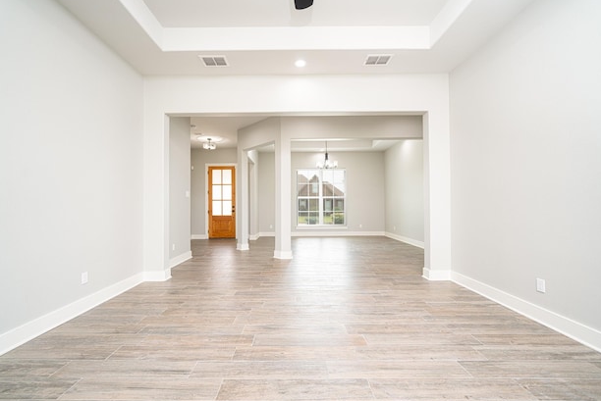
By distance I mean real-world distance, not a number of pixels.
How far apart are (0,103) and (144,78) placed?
2334 mm

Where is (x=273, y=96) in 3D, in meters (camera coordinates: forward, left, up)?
(4.22, 0.38, 1.45)

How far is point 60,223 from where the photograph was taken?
2679 mm

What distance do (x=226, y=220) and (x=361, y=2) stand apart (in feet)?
25.5

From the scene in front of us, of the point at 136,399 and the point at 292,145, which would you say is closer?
the point at 136,399

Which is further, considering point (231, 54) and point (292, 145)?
point (292, 145)

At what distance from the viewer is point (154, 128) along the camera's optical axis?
4.25 m

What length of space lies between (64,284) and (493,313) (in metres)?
4.00

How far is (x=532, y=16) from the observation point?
274 cm

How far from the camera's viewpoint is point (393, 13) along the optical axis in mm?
3356

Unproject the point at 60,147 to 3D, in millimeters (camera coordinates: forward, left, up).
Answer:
(2704, 2155, 477)

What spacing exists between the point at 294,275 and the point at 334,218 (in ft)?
20.3

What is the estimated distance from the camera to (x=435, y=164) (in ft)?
13.9

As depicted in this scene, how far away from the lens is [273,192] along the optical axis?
1030 cm

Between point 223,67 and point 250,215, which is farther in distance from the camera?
point 250,215

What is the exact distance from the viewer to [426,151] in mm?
4327

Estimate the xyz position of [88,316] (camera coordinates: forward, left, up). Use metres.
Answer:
(2.86, 2.00, -1.10)

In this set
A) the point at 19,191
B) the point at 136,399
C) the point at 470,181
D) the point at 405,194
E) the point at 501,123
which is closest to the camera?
the point at 136,399

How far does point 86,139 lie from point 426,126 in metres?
4.18

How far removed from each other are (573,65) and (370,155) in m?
8.18

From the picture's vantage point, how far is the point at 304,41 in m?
3.55

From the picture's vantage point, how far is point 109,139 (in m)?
3.45

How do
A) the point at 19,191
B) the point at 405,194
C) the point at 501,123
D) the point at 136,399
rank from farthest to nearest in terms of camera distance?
the point at 405,194, the point at 501,123, the point at 19,191, the point at 136,399
